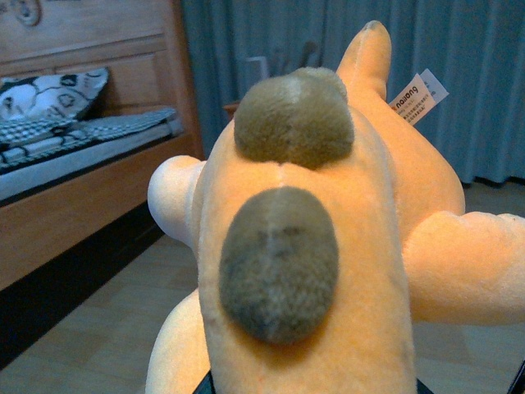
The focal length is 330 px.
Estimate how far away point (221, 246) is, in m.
0.061
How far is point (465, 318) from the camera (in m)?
0.109
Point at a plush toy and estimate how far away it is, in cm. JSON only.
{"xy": [316, 270], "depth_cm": 5.1}
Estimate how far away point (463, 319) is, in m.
0.110
